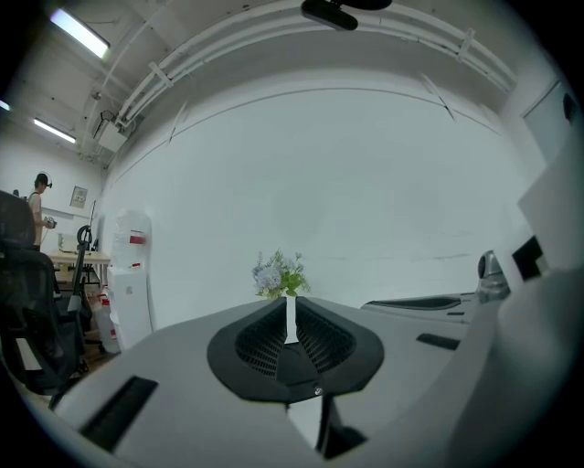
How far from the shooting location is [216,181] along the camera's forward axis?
714 mm

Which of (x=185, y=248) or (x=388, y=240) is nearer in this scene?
(x=388, y=240)

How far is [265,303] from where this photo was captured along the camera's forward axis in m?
0.097

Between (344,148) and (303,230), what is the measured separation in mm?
451

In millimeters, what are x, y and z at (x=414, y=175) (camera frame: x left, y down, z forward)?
(-579, -274, 496)

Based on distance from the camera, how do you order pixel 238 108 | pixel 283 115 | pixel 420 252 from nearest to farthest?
1. pixel 420 252
2. pixel 283 115
3. pixel 238 108

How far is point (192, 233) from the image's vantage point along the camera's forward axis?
704mm

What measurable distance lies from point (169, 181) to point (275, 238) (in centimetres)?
101.7

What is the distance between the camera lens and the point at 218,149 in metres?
0.752

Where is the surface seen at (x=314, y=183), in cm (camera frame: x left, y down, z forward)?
(-10.2, -22.7, 59.0)

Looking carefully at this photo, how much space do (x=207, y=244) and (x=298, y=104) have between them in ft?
3.297

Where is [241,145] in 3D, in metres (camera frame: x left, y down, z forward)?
(0.299, -0.525, 0.712)

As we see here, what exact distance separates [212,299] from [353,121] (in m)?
1.219

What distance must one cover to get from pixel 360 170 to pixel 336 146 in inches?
6.76

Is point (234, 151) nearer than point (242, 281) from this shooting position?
No

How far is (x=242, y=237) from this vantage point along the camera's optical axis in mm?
629

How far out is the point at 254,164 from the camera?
67.1 centimetres

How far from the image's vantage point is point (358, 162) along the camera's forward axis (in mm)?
561

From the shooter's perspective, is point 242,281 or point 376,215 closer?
point 376,215

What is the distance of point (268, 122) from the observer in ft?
2.299

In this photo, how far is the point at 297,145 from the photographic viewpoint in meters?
0.635

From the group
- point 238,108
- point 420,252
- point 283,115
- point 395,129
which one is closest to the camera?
point 420,252

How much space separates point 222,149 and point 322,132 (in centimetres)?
61.4
